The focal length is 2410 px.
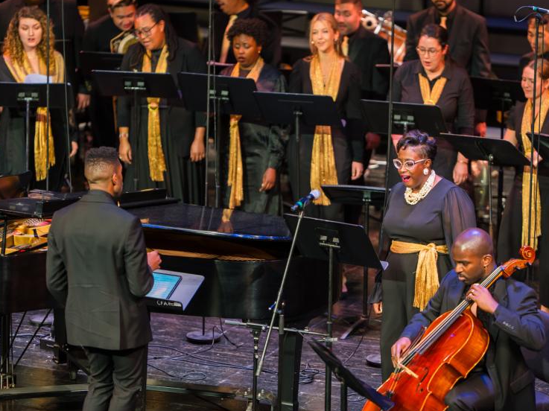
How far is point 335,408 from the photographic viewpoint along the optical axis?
13.0 m

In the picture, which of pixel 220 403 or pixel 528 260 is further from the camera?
pixel 220 403

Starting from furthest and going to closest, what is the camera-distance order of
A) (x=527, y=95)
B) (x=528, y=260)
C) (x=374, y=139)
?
(x=374, y=139) → (x=527, y=95) → (x=528, y=260)

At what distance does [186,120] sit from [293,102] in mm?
2307

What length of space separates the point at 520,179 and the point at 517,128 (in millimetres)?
352

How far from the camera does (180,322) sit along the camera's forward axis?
52.5 ft

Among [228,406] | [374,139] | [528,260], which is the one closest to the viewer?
[528,260]

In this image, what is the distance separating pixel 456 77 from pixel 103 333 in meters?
6.51

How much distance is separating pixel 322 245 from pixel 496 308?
1.07m

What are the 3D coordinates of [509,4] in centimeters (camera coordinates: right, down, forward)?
(295, -253, 3023)

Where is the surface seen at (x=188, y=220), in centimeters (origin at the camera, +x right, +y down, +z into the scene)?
(-46, 8, 1283)

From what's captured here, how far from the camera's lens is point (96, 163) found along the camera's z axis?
10520mm

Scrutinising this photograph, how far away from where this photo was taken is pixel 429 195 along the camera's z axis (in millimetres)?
11844

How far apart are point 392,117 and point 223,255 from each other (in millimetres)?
2836

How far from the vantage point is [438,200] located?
11773mm

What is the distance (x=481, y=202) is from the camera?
69.0ft

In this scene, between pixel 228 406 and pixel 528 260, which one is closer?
pixel 528 260

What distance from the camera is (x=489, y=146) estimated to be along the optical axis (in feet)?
48.7

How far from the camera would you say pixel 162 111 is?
18268 mm

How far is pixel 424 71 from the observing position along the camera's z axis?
16.7 m

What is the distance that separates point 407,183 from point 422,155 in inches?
8.7

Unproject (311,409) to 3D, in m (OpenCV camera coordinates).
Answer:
(0.20, 1.09, 12.93)

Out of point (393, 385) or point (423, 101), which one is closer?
point (393, 385)
